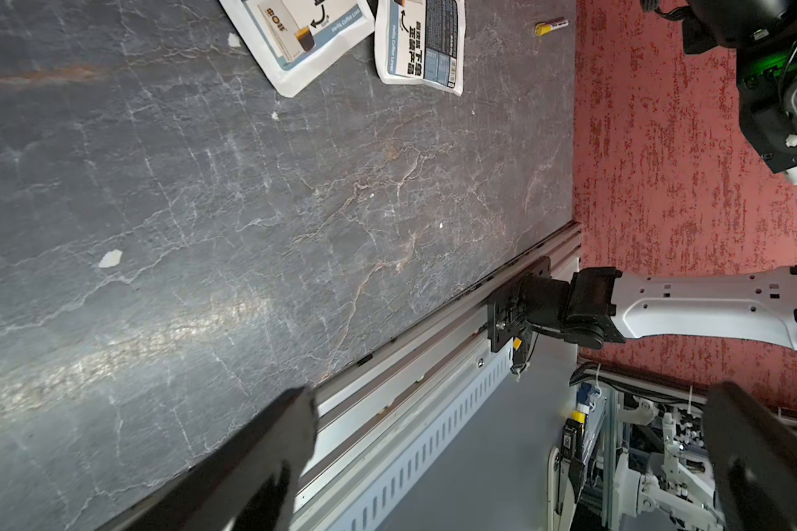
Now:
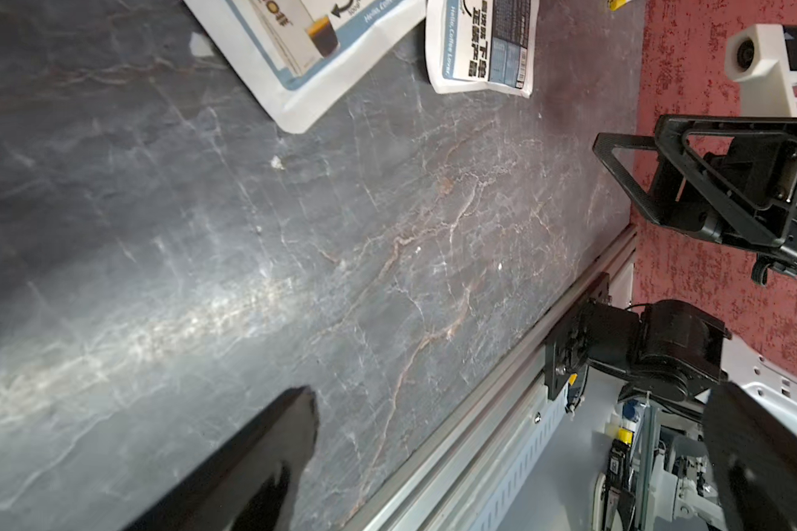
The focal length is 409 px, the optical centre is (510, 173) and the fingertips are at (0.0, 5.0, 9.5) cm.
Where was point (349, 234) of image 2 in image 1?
[321, 173]
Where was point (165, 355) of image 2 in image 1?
[208, 221]
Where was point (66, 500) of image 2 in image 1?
[155, 290]
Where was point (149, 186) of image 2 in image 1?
[204, 117]
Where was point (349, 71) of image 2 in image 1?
[321, 62]
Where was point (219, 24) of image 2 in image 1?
[245, 29]
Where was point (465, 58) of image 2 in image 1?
[404, 61]
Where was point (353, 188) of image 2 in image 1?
[324, 141]
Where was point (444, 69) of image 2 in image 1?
[389, 67]
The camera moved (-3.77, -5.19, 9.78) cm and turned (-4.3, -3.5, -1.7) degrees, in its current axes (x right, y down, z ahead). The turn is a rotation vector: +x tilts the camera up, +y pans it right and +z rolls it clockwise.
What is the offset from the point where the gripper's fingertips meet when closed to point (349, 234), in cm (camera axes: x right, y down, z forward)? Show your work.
In image 1: (321, 173)
Lens distortion: small
Without the rotation = (321, 173) rotated by (4.3, 3.5, 1.7) degrees = (350, 138)
Disparity in y = 138 − 234 = -96 px
Pixels from centre = 138 − 173 = -35 px
Depth = (focal length × move down − pixels from centre × move ahead) ÷ disparity = (409 × (-5.19) − (-35) × 9.78) ÷ (-96) = (-2122.71 − (-342.3)) ÷ (-96) = -1780.41 ÷ (-96) = 18.5 cm
Right of the camera ≈ -7.3 cm
Down from the camera ≈ 2.6 cm
Offset = (right, down, depth) − fingertips = (-7.3, 2.6, 18.5) − (0.0, 5.0, 9.5) = (-7.3, -2.4, 9.0) cm
Between the fingers? no
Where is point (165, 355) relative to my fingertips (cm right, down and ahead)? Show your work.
In image 1: (208, 221)
Lens distortion: small
Without the rotation = (208, 221) rotated by (4.3, 3.5, 1.7) degrees = (246, 181)
Disparity in y = 181 − 355 = -174 px
Pixels from centre = 181 − 173 = 8 px
Depth = (focal length × move down − pixels from centre × move ahead) ÷ disparity = (409 × (-5.19) − 8 × 9.78) ÷ (-174) = (-2122.71 − 78.24) ÷ (-174) = -2200.95 ÷ (-174) = 12.6 cm
Right of the camera ≈ -10.6 cm
Down from the camera ≈ 5.3 cm
Offset = (right, down, depth) − fingertips = (-10.6, 5.3, 12.6) − (0.0, 5.0, 9.5) = (-10.6, 0.3, 3.1) cm
Between the fingers? no
